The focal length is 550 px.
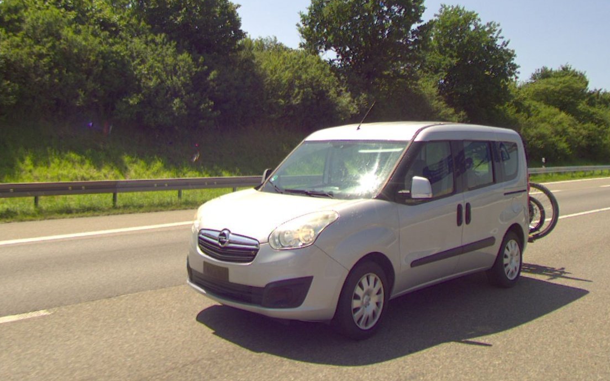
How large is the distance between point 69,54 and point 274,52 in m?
11.2

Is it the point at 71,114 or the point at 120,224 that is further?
the point at 71,114

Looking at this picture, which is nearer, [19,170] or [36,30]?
[19,170]

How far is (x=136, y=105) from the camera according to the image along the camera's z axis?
19573 mm

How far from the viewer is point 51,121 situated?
18.0 meters

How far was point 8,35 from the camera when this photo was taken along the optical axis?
17097 mm

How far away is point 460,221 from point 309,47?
95.3 ft

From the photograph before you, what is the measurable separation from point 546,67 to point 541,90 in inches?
433

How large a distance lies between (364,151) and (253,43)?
23.2 m

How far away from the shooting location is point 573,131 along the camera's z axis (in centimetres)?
4977

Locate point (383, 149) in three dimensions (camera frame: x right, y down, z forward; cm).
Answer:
(81, -42, 591)

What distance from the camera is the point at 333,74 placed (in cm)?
3070

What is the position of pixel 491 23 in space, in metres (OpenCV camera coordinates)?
(13.79, -12.07, 42.34)

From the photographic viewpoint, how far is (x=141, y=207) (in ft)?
43.6

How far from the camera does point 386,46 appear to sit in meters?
33.3

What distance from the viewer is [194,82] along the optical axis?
22.5 m

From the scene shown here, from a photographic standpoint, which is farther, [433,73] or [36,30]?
[433,73]

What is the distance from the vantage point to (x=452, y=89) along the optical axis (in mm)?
41108

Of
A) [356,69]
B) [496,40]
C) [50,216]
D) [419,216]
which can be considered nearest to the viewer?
[419,216]

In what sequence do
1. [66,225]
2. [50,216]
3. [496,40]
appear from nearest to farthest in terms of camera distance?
[66,225] < [50,216] < [496,40]

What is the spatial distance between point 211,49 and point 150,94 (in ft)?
14.8

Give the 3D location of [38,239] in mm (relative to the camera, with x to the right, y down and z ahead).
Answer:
(-4324, 777, 8523)

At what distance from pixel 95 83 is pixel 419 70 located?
2877 centimetres
